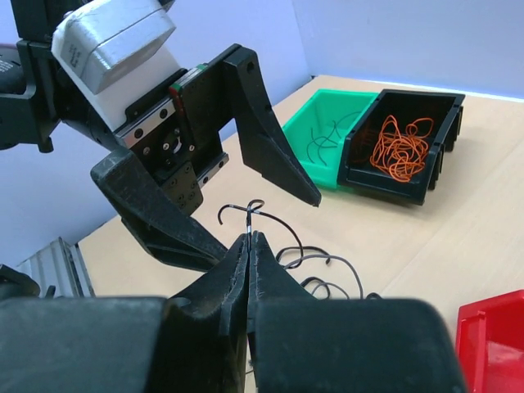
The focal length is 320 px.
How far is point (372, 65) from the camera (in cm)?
71.8
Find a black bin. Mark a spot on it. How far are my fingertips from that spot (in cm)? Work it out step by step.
Where the fingertips would meet: at (252, 240), depth ≈ 14.9 cm
Black bin: at (406, 106), depth ≈ 49.9 cm
Ahead = object depth - fingertip depth = 49.9 - 14.9 = 35.0 cm
Right of the fingertips ≈ 22.7 cm
Down from the fingertips ≈ -16.3 cm
Total distance = sqrt(ahead^2 + right^2 + down^2) = sqrt(35.0^2 + 22.7^2 + (-16.3)^2) = 44.8 cm
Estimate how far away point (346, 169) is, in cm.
45.4
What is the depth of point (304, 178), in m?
0.244
